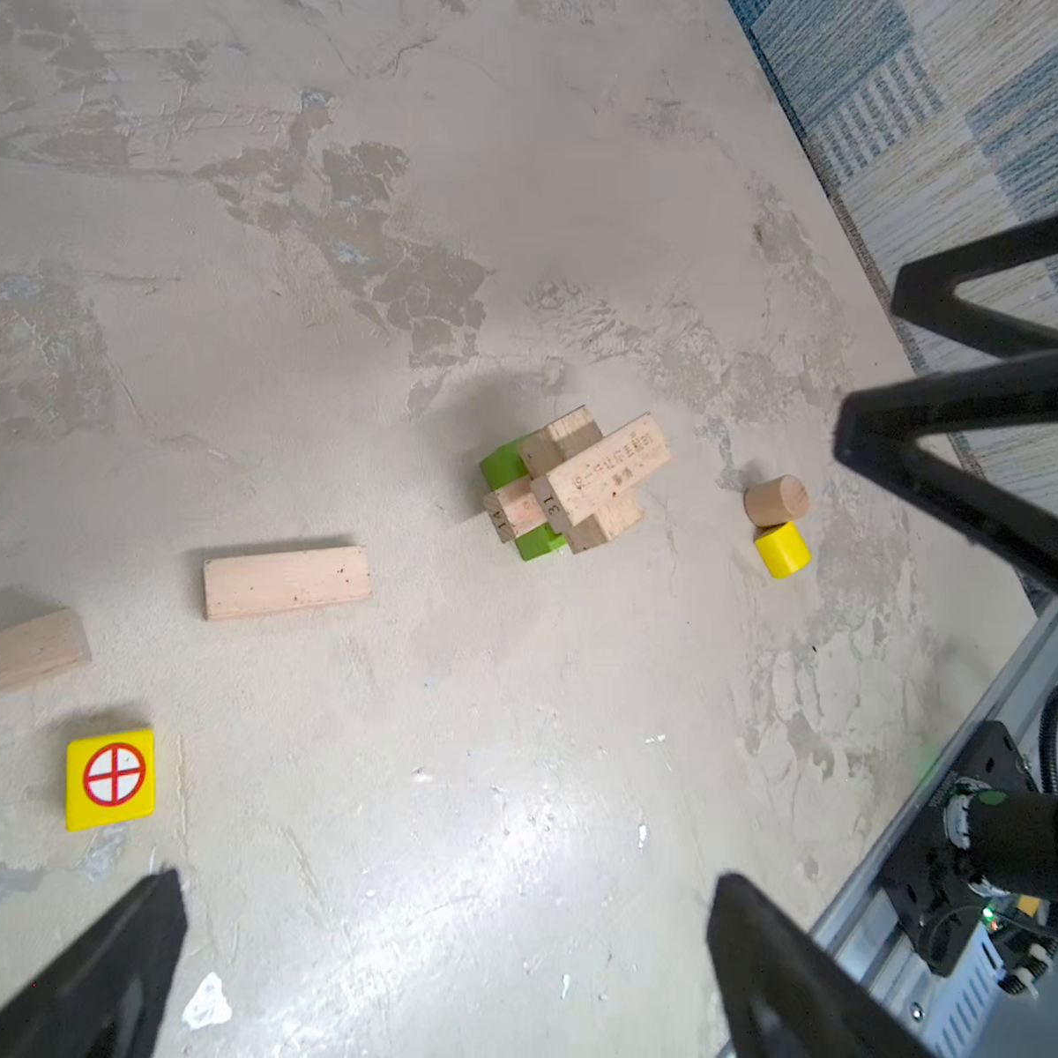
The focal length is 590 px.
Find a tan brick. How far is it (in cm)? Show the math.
Location: (286, 583)
Edge pixels: (203, 590), (370, 574)
Span in the image = sqrt((370 - 203)**2 + (590 - 574)**2) = 168 px
Physical span ~ 7.4 cm
Depth = focal length * physical span / span in the image = 590 * 7.4 / 168 = 26.0 cm
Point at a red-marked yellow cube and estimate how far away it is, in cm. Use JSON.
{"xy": [110, 778], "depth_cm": 22.3}
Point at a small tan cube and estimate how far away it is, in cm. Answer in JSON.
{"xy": [33, 649], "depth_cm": 21.5}
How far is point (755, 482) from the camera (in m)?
0.447
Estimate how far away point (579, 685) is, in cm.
34.0
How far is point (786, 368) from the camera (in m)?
0.501
